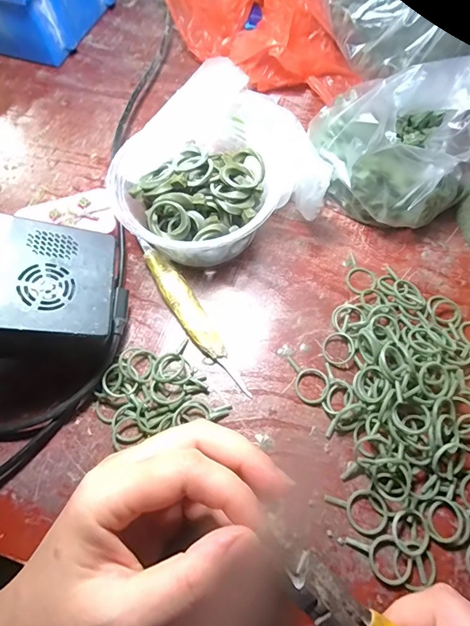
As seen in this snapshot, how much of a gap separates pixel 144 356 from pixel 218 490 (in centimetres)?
12.0

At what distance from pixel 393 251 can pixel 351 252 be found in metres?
0.034

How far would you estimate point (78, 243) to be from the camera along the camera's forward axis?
0.245 m

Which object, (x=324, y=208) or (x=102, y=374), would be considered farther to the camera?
(x=324, y=208)

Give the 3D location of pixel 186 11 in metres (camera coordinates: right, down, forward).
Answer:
(-0.050, -0.309, 0.373)

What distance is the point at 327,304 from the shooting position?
11.05 inches

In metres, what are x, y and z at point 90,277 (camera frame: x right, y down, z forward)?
(-0.088, -0.022, 0.240)

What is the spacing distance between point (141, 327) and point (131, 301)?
0.023m

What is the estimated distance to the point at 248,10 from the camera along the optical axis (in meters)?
0.390

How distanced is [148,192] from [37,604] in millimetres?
223

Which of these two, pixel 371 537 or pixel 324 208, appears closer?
pixel 371 537

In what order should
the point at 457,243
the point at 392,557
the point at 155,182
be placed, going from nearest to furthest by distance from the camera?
the point at 392,557 → the point at 155,182 → the point at 457,243

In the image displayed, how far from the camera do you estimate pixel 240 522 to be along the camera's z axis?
0.175 m

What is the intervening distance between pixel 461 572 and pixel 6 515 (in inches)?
10.07

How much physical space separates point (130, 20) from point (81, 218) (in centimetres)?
30.3

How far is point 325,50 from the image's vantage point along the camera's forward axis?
363 mm

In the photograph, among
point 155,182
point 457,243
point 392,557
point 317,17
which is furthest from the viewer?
point 317,17

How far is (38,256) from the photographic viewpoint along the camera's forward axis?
0.230m

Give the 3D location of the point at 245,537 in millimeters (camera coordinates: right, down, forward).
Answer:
(5, 94, 171)

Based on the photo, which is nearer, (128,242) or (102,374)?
(102,374)

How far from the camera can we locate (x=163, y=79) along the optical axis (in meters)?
0.388

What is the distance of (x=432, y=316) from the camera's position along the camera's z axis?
0.880ft

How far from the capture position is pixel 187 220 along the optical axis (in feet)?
0.864
